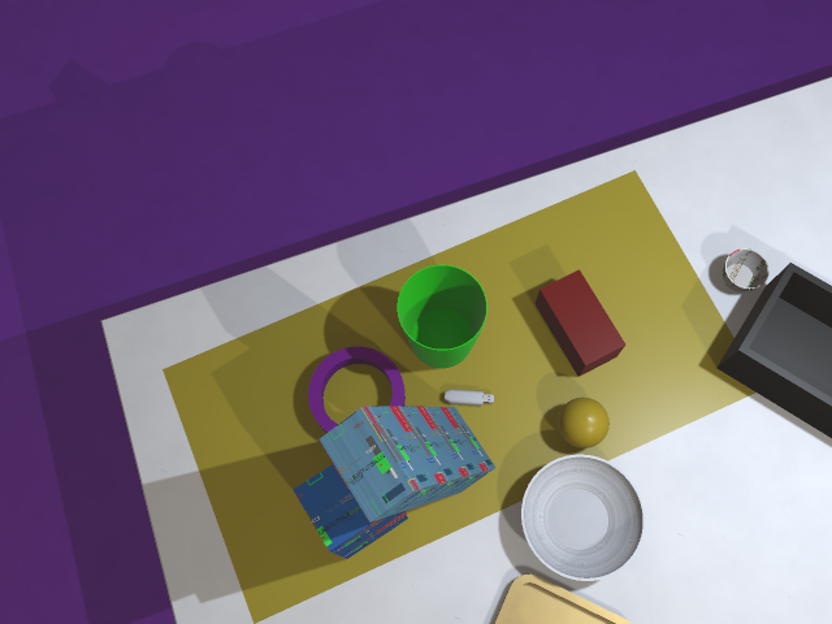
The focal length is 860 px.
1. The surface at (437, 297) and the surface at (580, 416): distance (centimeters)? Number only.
19.7
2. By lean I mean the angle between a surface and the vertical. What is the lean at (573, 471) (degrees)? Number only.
44
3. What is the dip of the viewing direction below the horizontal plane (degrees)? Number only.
72
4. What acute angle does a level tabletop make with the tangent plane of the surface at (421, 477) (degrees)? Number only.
69
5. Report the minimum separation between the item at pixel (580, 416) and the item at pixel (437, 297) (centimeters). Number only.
11.2
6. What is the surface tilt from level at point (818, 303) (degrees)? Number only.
90
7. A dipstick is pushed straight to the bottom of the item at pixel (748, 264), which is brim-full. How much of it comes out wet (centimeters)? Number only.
2.6
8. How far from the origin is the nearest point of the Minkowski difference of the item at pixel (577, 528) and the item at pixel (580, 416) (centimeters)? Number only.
1.0
